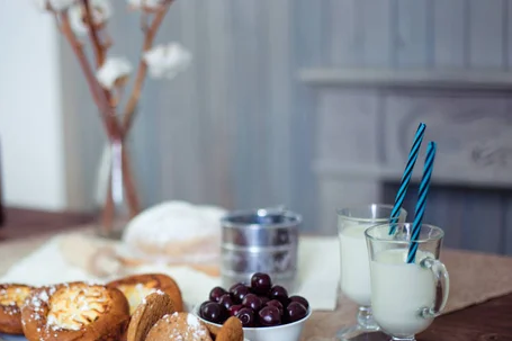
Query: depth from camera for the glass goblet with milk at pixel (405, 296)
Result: Roughly 5 feet.
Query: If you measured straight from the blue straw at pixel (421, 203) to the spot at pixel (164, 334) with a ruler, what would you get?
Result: Approximately 1 foot.
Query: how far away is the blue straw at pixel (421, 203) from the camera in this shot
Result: 5 feet.
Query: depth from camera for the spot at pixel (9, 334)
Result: About 5 feet from the camera.
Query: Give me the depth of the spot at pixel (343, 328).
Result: Estimated at 5 feet.
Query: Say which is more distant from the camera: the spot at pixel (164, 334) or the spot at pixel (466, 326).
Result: The spot at pixel (466, 326) is further away.
